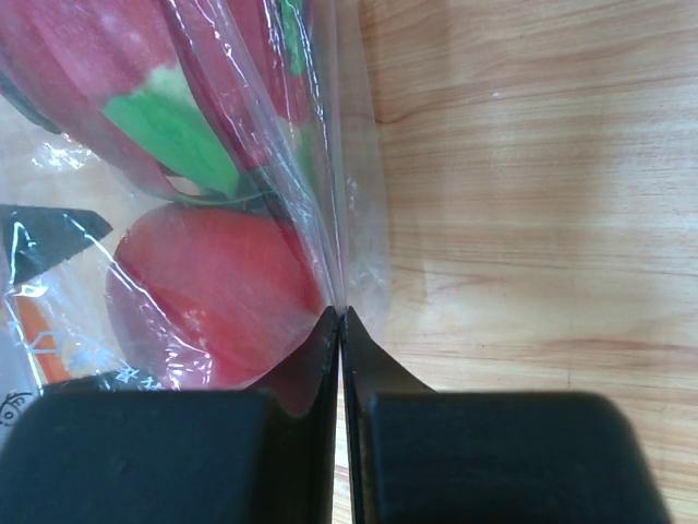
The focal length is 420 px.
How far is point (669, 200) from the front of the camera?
122 mm

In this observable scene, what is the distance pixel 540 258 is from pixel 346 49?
9.9 centimetres

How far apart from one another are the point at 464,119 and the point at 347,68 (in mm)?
45

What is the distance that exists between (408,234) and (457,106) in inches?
1.95

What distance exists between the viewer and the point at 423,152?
151 millimetres

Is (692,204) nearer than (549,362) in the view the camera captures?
Yes

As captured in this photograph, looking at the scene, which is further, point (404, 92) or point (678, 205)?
point (404, 92)

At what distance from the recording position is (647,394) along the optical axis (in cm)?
14.4

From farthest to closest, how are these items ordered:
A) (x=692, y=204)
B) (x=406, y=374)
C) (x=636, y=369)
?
1. (x=636, y=369)
2. (x=692, y=204)
3. (x=406, y=374)

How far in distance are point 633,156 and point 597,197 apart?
0.048 ft

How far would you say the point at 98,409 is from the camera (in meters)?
0.033

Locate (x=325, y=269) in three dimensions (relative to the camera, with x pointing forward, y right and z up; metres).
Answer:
(0.164, -0.007, -0.003)

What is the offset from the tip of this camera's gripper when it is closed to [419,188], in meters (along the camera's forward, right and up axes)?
(0.007, 0.029, 0.047)

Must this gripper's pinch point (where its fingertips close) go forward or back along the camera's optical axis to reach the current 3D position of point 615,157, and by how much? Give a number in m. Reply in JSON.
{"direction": "back", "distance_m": 0.025}

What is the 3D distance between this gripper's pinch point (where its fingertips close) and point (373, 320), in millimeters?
36

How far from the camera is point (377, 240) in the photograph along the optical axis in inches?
6.65

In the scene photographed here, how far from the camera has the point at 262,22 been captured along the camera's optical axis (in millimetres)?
150

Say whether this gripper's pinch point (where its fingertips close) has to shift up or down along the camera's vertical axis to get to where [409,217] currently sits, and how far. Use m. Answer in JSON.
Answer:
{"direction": "up", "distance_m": 0.037}

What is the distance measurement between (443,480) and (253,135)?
15.4 cm

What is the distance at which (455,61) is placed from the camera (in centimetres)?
13.5

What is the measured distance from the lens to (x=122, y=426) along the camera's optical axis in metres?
0.032

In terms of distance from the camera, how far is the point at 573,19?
0.117 metres

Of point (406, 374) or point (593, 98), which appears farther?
point (593, 98)

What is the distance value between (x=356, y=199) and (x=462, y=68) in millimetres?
58

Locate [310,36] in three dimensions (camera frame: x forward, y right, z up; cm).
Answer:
(14.8, -1.2, 7.9)

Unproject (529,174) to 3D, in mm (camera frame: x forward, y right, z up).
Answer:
(137, 60, 28)

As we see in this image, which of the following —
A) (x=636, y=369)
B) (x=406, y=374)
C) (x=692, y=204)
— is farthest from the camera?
(x=636, y=369)
